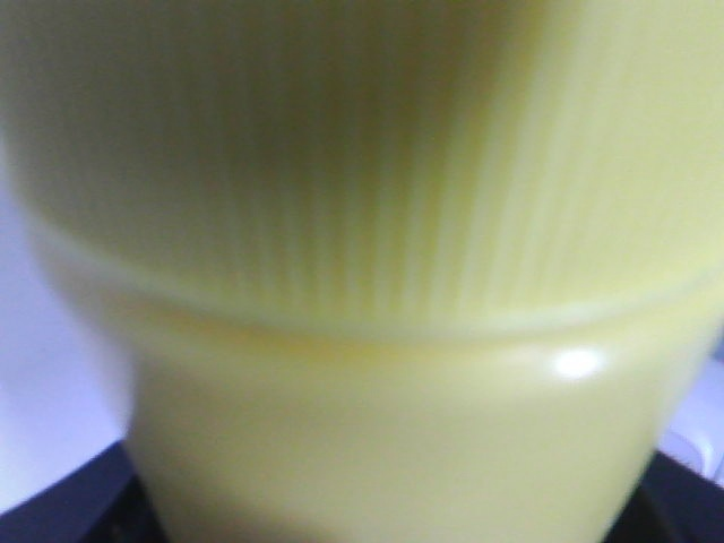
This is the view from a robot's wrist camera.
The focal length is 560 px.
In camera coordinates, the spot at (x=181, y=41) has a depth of 6 centimeters.
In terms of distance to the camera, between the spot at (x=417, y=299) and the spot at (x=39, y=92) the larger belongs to the spot at (x=417, y=299).
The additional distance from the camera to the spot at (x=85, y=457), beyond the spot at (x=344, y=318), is 18 centimeters.
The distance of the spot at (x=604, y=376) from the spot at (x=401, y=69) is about 6 centimeters.
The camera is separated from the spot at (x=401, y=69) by 8 centimeters.
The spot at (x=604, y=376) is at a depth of 9 centimeters.
